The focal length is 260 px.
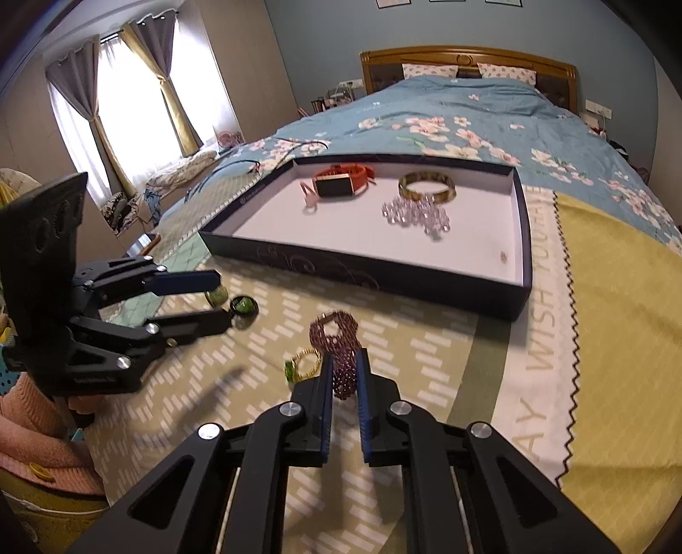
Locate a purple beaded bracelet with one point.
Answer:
(336, 341)

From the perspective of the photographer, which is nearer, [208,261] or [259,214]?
[208,261]

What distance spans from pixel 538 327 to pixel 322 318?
0.14m

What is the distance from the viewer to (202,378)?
0.16m

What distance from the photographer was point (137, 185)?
169.6 centimetres

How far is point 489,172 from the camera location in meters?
0.23

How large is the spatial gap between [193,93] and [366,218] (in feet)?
9.18

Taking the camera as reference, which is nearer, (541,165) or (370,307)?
(370,307)

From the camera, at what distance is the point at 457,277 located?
0.451ft

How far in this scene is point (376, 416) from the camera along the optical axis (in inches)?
3.03

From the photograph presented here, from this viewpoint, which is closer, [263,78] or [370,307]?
[370,307]

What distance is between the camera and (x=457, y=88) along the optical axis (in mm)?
1200

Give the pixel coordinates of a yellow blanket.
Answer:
(617, 341)

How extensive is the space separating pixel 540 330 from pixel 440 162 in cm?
21.6

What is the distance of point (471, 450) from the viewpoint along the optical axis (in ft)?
0.19

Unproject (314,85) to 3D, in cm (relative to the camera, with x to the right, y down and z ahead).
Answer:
(-29.3, -221.2, 209.9)

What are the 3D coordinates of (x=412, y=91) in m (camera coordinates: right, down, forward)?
(0.459, -1.328, 1.285)

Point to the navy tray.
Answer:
[341,266]

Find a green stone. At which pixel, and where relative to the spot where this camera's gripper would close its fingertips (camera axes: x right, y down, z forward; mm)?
(244, 306), offset (-75, -28, 58)

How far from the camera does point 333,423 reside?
0.419 feet

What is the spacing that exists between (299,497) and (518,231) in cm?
24.4
